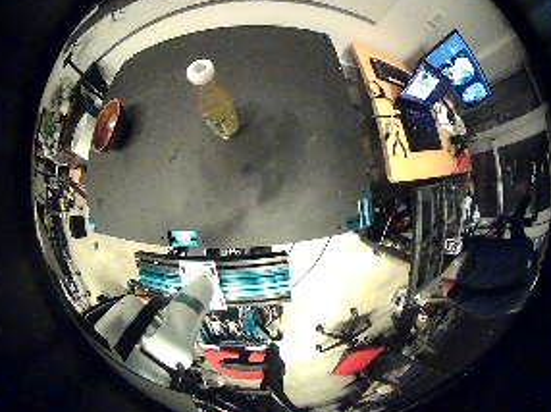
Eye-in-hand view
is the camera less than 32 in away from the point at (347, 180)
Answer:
Yes.
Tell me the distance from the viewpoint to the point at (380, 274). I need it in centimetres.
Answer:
Approximately 122.6 cm.
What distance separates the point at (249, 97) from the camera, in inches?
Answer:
Approximately 14.4 in.
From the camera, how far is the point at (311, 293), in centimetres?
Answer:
Approximately 117.0 cm.
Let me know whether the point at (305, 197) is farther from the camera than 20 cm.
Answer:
Yes.
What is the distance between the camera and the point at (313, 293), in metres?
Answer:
Approximately 1.172 m.
